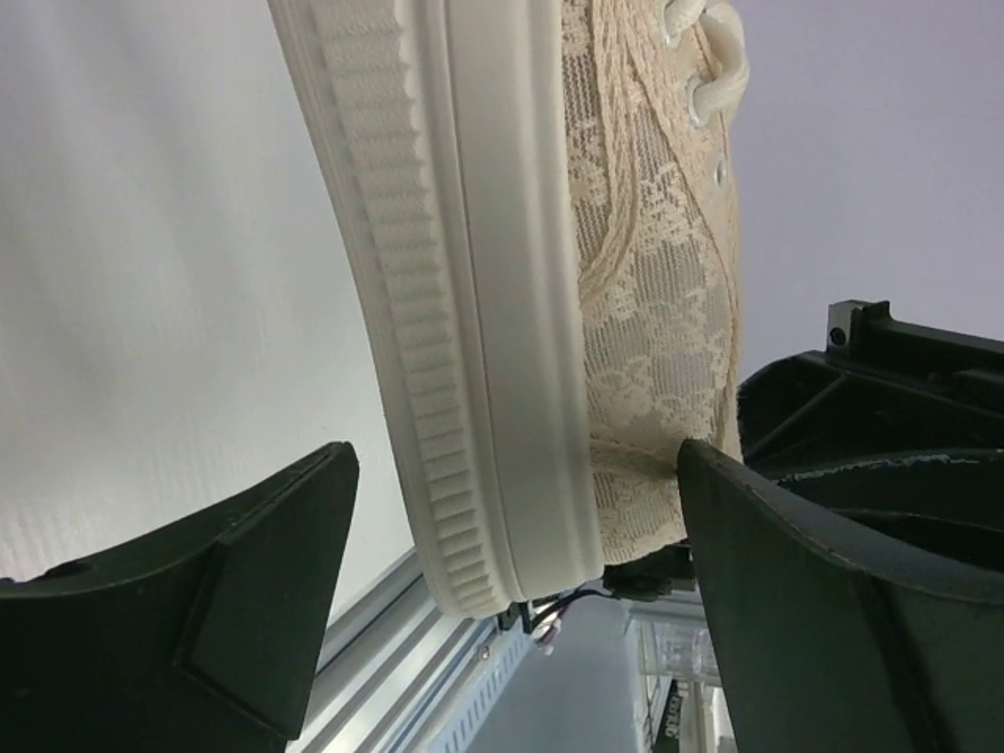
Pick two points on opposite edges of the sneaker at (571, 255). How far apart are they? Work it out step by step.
Physical size: about 8.1 cm
Edges: (364, 312), (735, 212)
Size in the image = sqrt((735 - 364)^2 + (312 - 212)^2) = 384 px
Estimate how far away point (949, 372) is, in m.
0.176
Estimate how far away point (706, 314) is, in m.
0.129
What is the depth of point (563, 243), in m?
0.110
